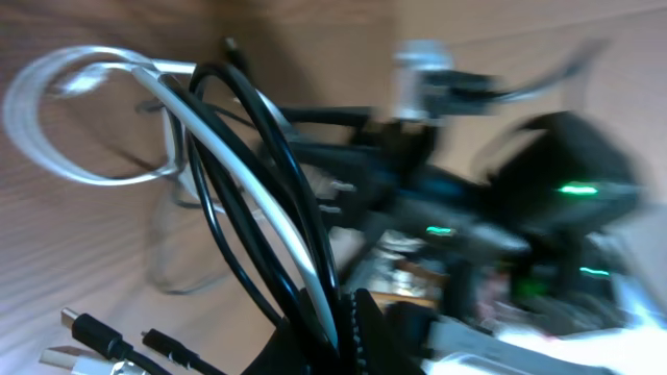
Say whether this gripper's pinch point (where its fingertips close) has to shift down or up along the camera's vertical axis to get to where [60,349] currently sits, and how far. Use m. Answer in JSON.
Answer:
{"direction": "down", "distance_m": 0.071}

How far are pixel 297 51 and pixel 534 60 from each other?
56.9cm

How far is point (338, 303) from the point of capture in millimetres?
81

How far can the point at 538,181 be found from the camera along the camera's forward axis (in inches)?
7.59

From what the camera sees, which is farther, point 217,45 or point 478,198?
point 217,45

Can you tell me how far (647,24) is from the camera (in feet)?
2.108

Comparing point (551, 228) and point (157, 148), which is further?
point (157, 148)

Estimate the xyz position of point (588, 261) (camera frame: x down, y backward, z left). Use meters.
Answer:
(0.050, -0.228, -0.172)

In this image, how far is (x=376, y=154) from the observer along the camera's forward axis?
19.8 centimetres

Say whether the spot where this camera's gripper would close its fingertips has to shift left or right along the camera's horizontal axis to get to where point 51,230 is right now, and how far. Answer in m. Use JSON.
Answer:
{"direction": "left", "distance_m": 0.181}

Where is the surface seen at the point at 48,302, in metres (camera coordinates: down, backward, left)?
(0.073, -0.214, 0.184)

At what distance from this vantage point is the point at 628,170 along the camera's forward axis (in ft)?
0.610

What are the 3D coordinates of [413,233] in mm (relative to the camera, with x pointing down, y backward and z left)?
(31, -232, -53)

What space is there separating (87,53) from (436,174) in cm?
25.2

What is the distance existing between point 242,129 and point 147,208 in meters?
0.130

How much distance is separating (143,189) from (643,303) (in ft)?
1.314

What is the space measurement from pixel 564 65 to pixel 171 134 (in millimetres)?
793

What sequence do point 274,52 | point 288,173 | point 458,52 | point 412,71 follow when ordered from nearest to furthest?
point 288,173
point 412,71
point 274,52
point 458,52

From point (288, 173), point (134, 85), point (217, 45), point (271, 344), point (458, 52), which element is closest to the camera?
point (271, 344)

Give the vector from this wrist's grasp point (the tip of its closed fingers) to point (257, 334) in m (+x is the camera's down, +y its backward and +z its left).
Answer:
(0.137, -0.298, 0.090)

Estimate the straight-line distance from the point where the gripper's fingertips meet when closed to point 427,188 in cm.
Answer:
14.0

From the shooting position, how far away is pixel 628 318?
24.3 cm

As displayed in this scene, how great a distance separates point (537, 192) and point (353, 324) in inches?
6.56

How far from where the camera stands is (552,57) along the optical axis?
72.0 centimetres

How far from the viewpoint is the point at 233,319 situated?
359 millimetres

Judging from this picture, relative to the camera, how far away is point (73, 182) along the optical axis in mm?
225

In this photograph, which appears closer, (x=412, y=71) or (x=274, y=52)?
(x=412, y=71)
